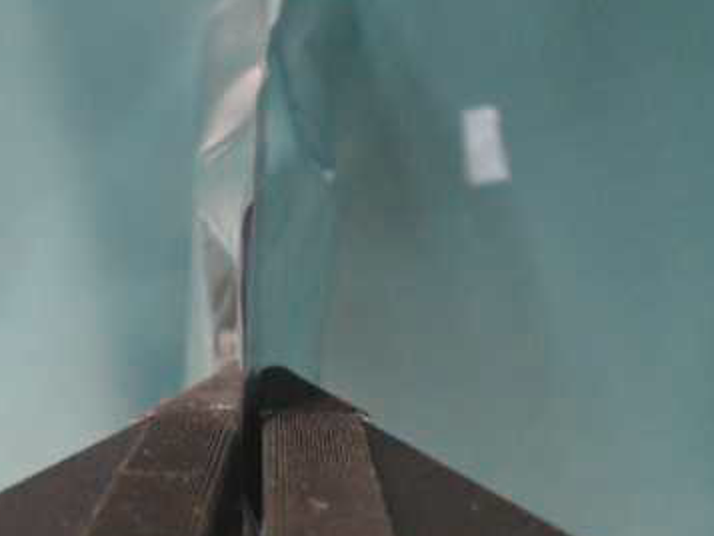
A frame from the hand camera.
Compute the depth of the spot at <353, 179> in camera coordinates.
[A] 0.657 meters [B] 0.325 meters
B
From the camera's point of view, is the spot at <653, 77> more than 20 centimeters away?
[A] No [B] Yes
B
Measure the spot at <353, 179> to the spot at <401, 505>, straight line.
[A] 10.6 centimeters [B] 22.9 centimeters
B
